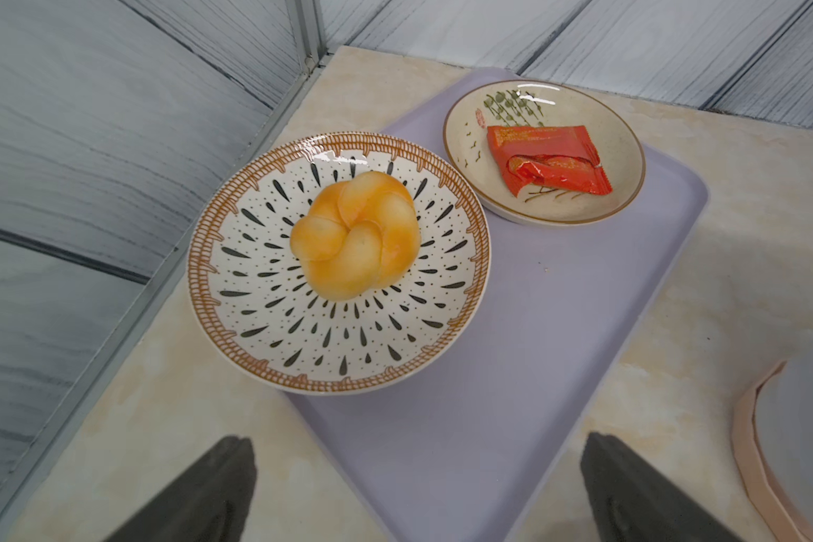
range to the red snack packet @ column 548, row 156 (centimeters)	31.9
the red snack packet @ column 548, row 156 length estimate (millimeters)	97
